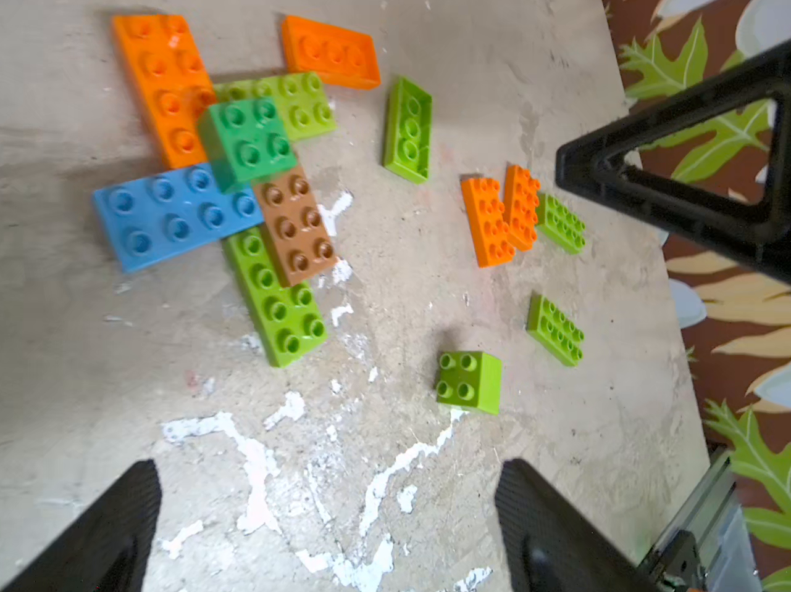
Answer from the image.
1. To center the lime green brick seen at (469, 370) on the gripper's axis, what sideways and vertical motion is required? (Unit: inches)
right: 3.2 in, down: 3.4 in
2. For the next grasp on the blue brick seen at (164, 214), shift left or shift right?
left
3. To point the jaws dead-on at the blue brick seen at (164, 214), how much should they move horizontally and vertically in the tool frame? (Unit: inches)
left: 2.7 in, up: 0.9 in
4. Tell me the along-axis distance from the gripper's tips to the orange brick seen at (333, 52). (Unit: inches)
8.5 in
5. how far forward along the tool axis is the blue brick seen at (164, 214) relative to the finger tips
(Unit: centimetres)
9.5 cm
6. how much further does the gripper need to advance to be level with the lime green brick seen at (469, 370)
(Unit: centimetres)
13.1 cm
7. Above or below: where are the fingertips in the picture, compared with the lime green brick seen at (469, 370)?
below
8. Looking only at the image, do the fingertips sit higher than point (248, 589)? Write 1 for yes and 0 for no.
1
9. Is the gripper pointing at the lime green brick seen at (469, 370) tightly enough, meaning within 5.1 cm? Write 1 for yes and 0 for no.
0
